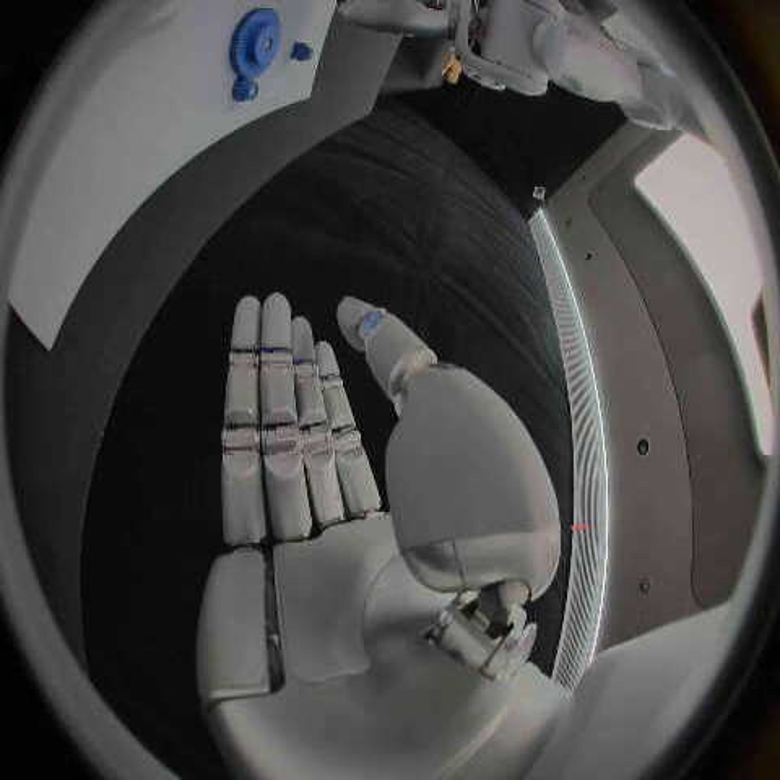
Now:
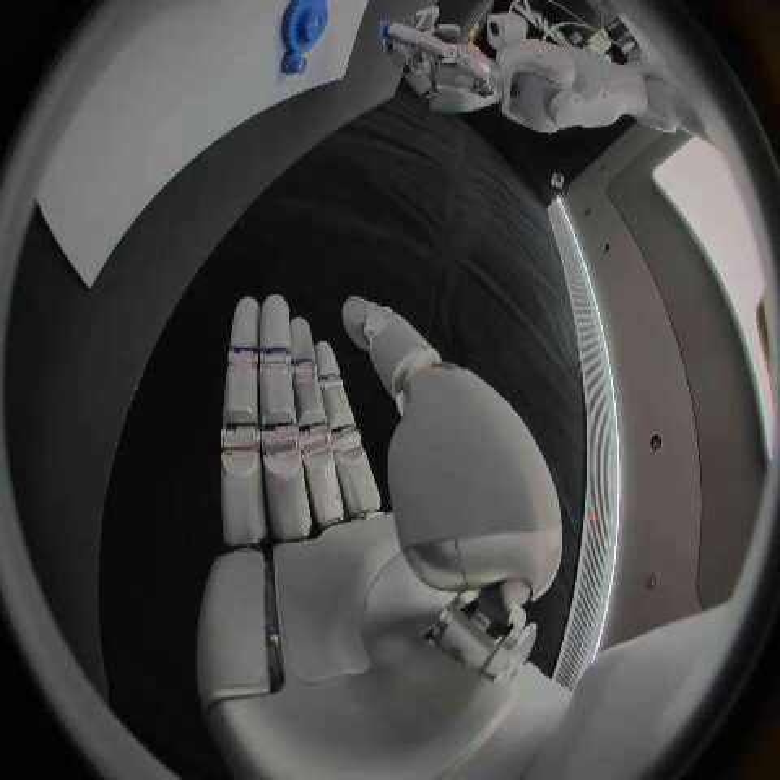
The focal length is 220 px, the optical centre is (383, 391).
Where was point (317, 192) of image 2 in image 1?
[296, 212]
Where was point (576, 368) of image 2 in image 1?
[560, 377]
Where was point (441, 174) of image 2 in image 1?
[421, 190]
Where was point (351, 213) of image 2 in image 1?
[330, 233]
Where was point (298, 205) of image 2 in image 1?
[276, 225]
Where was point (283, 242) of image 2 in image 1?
[260, 265]
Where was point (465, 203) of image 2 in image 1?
[446, 219]
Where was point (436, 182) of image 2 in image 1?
[416, 199]
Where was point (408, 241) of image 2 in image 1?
[388, 260]
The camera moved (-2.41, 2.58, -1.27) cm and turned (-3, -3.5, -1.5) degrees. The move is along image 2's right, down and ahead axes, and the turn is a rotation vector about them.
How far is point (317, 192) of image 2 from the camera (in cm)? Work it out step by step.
Same point in image 1: (296, 212)
Lens distortion: too large to triangulate
Estimated depth ≈ 75.4 cm
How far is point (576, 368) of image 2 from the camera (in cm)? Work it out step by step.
Same point in image 1: (560, 377)
Lens distortion: too large to triangulate
Estimated depth ≈ 131.0 cm
